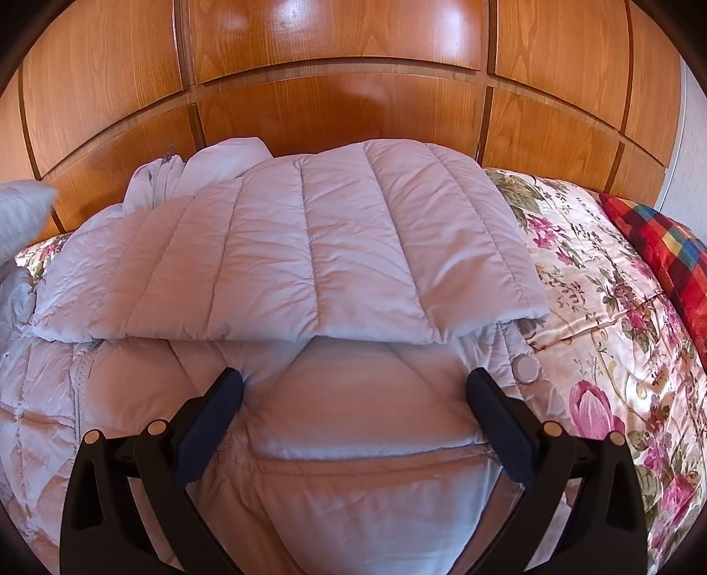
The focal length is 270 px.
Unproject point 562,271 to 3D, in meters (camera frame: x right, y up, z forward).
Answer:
(0.180, 0.021, 0.183)

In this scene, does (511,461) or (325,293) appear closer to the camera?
(511,461)

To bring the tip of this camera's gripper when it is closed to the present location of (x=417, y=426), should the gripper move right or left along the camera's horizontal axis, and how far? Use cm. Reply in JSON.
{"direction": "right", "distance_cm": 2.3}

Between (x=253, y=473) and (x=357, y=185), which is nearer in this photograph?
(x=253, y=473)

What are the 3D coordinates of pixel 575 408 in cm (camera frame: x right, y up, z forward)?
(12.1, -6.1, 10.2)

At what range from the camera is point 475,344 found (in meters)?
0.114

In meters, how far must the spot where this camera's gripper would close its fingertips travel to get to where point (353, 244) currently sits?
0.062

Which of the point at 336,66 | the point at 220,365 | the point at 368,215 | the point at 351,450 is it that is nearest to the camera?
the point at 351,450

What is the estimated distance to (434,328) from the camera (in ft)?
0.357

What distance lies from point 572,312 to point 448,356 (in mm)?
125

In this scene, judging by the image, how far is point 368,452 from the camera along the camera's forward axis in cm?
8.7

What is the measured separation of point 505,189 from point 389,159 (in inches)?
7.45

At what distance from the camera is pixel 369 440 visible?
0.293 ft

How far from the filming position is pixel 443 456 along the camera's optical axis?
0.280ft

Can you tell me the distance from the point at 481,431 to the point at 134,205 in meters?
0.317

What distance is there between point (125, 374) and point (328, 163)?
175 mm

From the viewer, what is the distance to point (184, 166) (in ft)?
0.677

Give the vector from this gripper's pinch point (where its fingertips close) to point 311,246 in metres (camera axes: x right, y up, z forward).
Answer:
(-0.021, 0.061, 0.001)

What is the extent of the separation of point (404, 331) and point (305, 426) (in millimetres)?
54

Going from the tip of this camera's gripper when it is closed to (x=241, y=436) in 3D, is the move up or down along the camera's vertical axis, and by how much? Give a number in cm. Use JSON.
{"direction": "down", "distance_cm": 1.9}

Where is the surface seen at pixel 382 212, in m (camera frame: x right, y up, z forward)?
(0.015, 0.044, 0.138)

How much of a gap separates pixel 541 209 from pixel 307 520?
1.106 feet

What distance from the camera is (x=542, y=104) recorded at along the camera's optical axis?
0.264m

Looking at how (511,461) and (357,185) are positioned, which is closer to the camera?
(511,461)

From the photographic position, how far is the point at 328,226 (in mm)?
137

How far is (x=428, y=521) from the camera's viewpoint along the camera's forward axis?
2.70 inches

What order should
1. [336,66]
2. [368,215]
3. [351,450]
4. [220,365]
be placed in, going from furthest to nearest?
[336,66] → [368,215] → [220,365] → [351,450]
